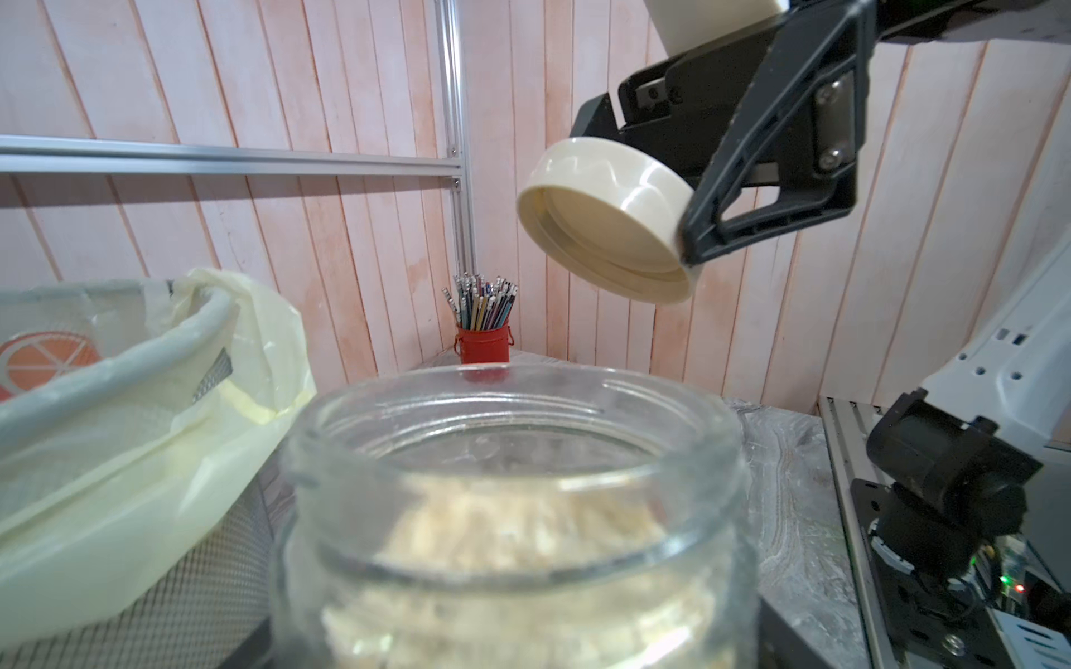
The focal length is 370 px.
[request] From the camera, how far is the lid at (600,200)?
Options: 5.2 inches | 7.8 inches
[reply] 5.2 inches
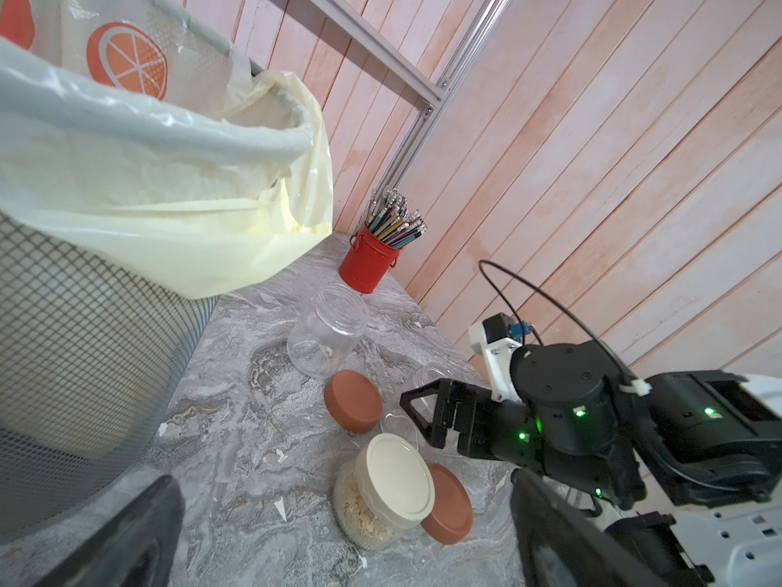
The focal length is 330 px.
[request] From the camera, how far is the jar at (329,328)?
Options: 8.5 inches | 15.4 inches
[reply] 15.4 inches
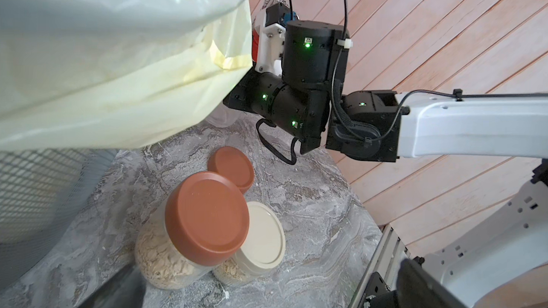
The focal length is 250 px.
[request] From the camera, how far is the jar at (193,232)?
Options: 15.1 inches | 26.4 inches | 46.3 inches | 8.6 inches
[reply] 8.6 inches
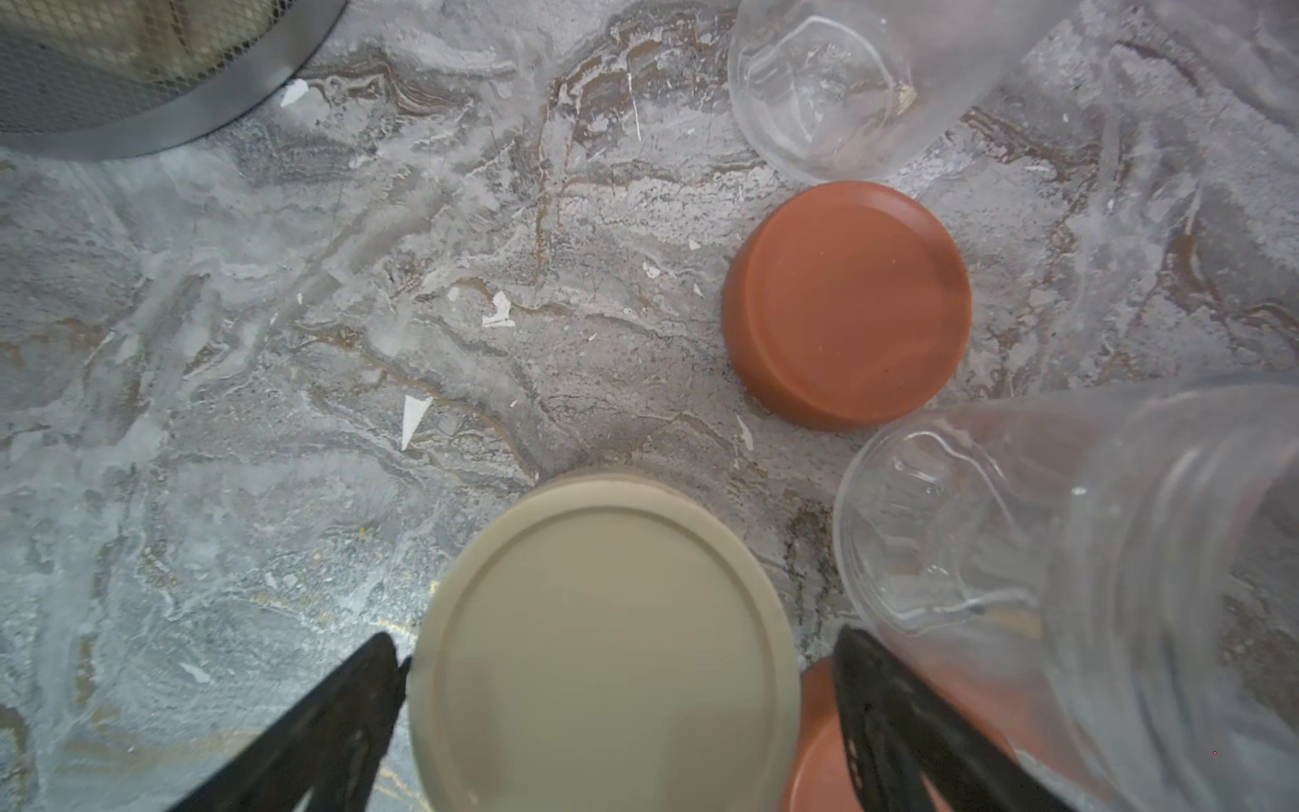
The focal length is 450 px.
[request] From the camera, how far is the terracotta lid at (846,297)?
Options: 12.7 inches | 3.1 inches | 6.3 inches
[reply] 6.3 inches
